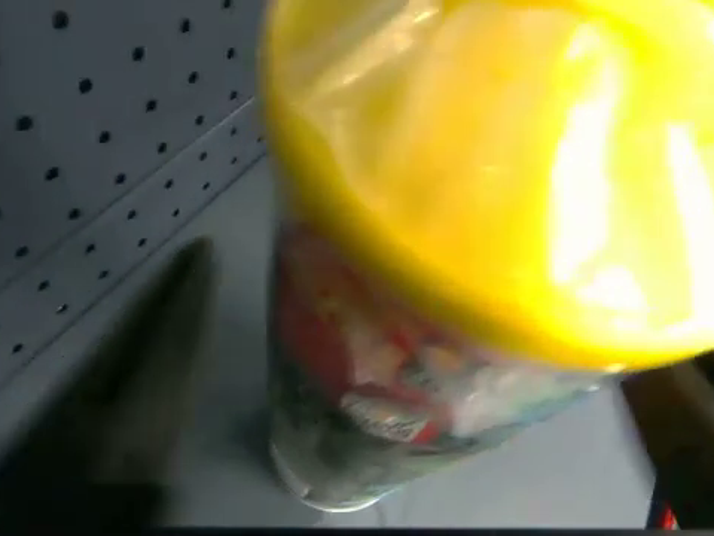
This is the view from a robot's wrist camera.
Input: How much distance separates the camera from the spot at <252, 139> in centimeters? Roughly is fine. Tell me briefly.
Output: About 30cm.
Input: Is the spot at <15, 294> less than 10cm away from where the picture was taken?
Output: No.
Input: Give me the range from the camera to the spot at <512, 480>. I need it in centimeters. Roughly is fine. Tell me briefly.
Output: 23cm from the camera.
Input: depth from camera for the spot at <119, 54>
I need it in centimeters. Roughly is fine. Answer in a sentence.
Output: It's about 18cm away.
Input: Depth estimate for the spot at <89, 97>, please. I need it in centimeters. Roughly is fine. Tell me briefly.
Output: Roughly 18cm from the viewpoint.
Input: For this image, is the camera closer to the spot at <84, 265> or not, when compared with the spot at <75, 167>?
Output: No.
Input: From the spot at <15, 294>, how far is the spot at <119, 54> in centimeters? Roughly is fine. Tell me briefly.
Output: Approximately 11cm.
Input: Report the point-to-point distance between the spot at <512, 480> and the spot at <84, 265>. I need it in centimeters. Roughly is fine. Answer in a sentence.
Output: I get 23cm.
